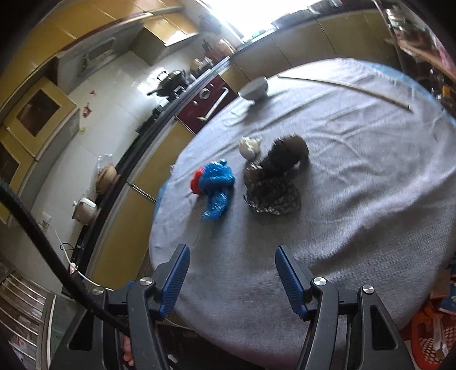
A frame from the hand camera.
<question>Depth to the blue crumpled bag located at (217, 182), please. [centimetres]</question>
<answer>The camera is 32.5 centimetres from the blue crumpled bag located at (217, 182).</answer>
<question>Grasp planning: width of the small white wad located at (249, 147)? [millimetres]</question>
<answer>About 47 millimetres across.</answer>
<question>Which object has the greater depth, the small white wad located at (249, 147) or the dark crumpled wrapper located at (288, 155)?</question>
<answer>The small white wad, I'd say.</answer>
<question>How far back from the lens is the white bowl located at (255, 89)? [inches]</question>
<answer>Approximately 19.2 inches.</answer>
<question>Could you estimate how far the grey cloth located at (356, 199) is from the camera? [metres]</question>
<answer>About 0.180 metres from the camera.</answer>
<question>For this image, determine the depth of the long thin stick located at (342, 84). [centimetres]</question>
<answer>Looks like 30.2 centimetres.</answer>
